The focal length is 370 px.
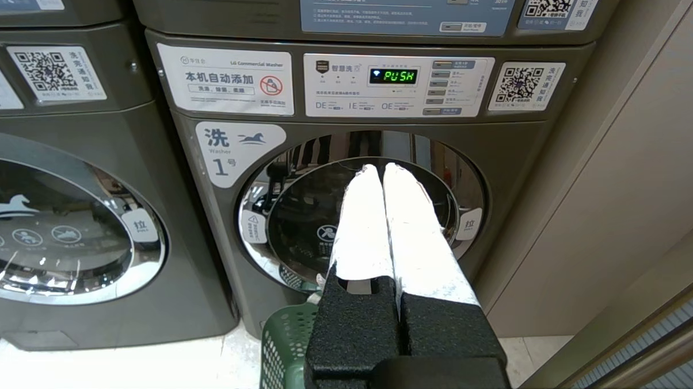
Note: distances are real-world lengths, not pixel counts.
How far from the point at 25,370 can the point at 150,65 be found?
1116 mm

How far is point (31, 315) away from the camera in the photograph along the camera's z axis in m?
0.998

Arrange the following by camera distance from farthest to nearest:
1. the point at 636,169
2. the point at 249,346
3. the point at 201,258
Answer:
the point at 249,346 → the point at 201,258 → the point at 636,169

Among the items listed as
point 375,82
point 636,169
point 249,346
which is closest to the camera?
point 375,82

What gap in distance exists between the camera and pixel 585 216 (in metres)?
0.812

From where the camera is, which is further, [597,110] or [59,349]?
[59,349]

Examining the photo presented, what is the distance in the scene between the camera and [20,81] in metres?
0.555

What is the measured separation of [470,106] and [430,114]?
0.216 feet

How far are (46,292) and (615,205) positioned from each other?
1330mm

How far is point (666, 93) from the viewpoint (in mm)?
596

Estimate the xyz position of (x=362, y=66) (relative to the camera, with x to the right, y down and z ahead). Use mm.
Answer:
(24, -185, 543)

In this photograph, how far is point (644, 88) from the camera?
587mm

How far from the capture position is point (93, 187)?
2.357 feet

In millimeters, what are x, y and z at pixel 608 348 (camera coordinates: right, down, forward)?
(397, 234, 563)

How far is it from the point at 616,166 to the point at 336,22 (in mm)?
599

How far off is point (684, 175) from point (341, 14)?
29.57 inches

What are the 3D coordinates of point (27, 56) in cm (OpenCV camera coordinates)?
(-45.1, -19.5, 53.3)

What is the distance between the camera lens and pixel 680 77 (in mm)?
575

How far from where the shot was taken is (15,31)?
1.662ft

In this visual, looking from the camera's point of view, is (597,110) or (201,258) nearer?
(597,110)

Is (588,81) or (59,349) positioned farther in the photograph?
(59,349)

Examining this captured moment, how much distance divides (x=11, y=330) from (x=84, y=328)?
193 mm

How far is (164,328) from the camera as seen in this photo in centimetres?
112.5
